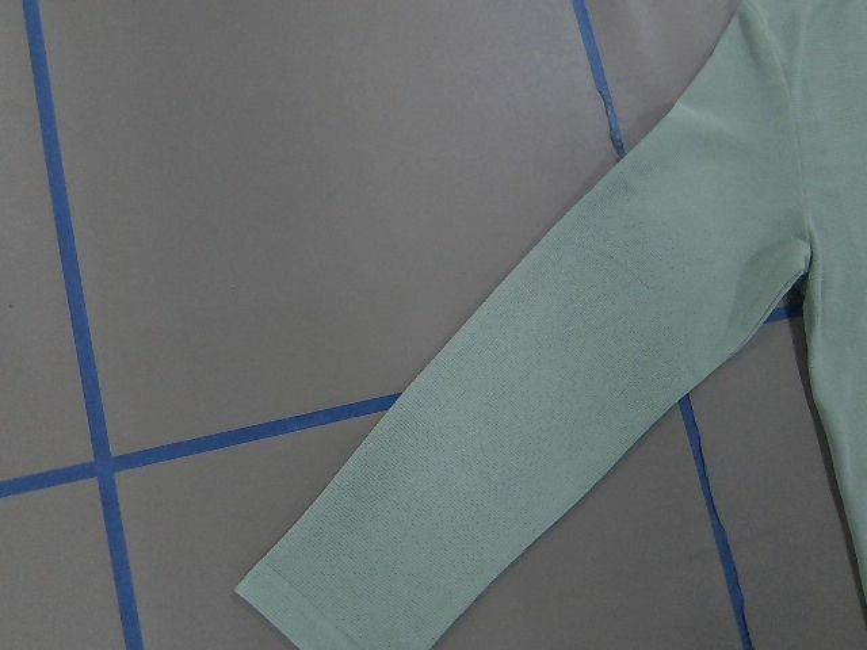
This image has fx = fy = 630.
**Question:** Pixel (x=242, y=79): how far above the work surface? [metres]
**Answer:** 0.000 m

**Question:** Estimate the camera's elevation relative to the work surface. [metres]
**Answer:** 0.437 m

